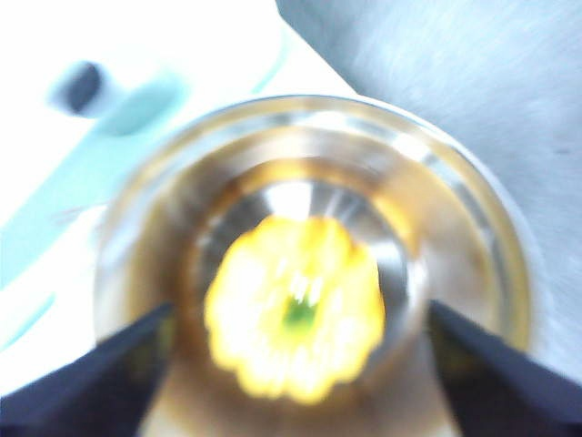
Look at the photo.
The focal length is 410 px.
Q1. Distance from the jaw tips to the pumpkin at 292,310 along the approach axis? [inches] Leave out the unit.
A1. 1.5

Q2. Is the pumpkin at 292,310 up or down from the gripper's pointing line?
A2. down

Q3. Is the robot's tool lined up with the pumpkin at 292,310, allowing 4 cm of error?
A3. Yes

